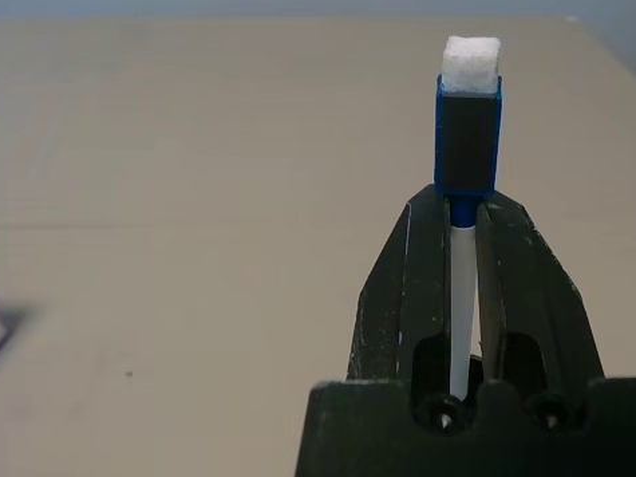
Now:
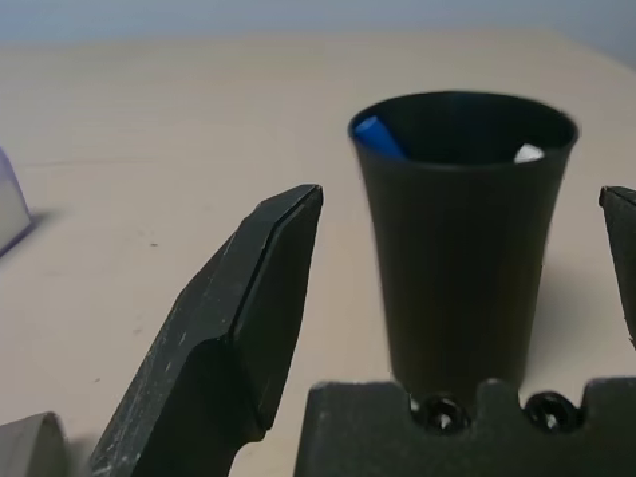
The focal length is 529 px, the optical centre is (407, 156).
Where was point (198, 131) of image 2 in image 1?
[191, 181]
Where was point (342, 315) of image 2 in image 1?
out of view
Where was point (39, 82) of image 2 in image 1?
[36, 82]
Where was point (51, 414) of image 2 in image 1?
out of view
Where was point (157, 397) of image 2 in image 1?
on the gripper
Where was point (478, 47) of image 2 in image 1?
[499, 52]
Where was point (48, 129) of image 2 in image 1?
[39, 164]
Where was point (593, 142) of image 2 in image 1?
[607, 231]
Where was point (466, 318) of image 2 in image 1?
out of view
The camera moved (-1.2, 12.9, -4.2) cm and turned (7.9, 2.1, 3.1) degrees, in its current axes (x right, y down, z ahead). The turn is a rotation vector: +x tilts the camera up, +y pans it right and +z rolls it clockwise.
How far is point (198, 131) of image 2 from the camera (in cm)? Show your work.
In image 1: (191, 181)
Lens distortion: small
Corrected for the turn = (191, 181) rotated by (-7.9, -2.1, -3.1) degrees = (168, 269)
Shift in y = 269 − 131 = 138 px
Pixels from centre = 269 − 156 = 113 px
Depth = (focal length × move down − pixels from centre × move ahead) ÷ shift = (529 × 12.9 − 113 × (-4.2)) ÷ 138 = (6824.1 − (-474.6)) ÷ 138 = 7298.7 ÷ 138 = 52.9 cm
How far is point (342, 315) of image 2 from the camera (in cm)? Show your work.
In image 1: out of view, so can't triangulate
Depth by eye ≈ 26.9 cm
